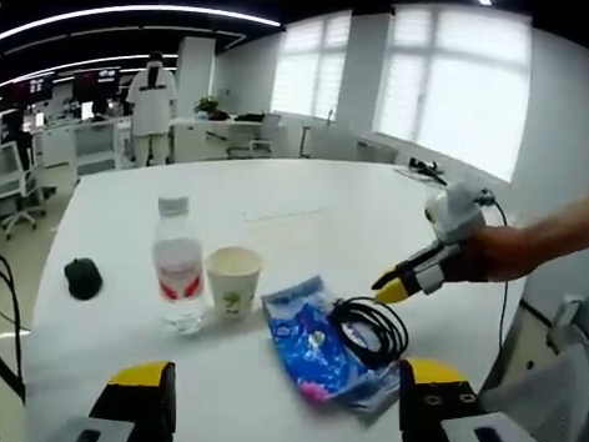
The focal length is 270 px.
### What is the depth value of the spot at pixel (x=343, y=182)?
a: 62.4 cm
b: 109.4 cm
b

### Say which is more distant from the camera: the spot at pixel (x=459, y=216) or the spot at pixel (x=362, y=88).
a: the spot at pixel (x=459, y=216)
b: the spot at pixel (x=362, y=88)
b

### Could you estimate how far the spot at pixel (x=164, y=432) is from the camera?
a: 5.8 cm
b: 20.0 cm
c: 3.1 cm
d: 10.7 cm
a

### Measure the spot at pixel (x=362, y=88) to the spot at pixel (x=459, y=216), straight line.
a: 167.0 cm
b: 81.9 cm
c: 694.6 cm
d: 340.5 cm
d

